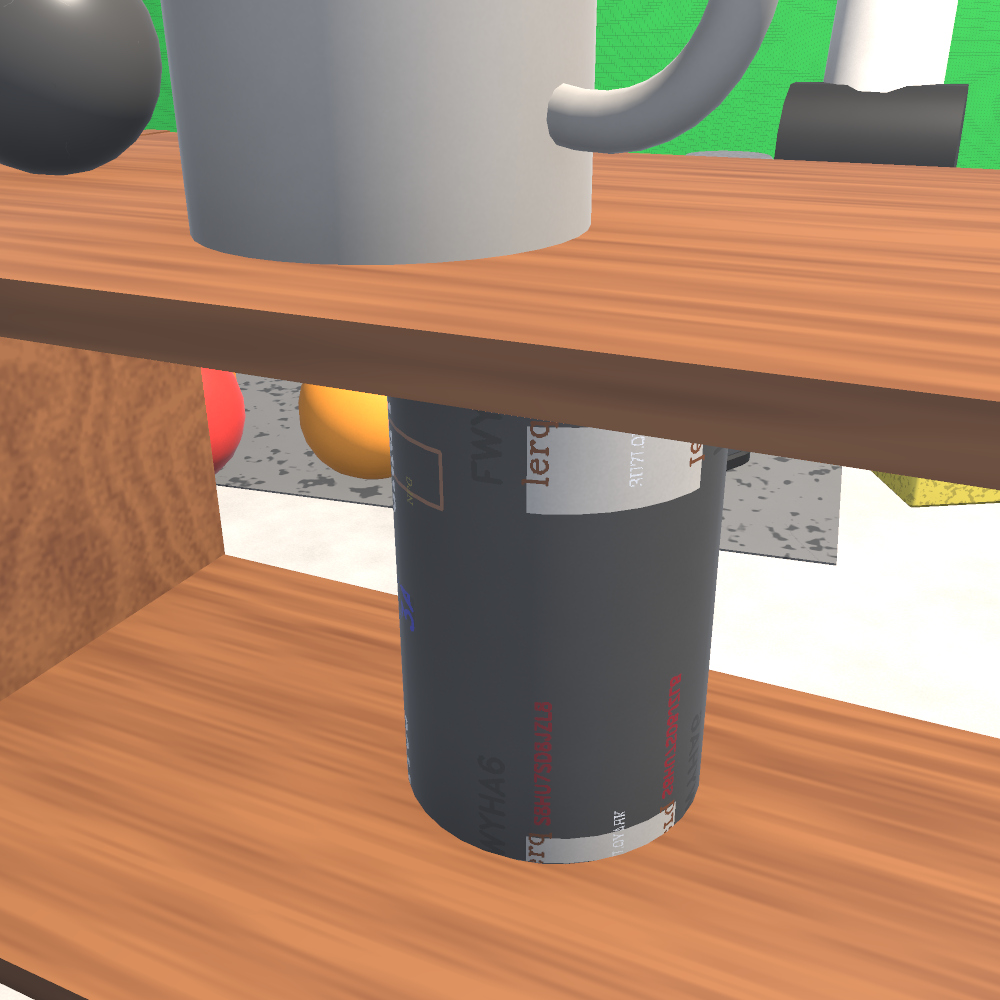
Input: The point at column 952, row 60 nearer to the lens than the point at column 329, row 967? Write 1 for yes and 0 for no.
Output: 0
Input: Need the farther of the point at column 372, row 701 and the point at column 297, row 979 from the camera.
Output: The more distant is the point at column 372, row 701.
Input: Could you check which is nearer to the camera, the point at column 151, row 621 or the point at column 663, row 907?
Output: The point at column 663, row 907 is closer to the camera.
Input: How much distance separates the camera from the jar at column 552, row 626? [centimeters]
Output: Maybe 24.4 centimeters.
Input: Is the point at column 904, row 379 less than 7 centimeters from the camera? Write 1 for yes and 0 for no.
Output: 0
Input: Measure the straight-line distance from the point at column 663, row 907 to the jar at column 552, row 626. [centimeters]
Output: Close to 8.2 centimeters.
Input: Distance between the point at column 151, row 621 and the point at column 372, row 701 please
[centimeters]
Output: Around 10.2 centimeters, point to point.
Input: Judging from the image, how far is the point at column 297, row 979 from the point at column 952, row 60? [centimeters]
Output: That's roughly 380.8 centimeters.
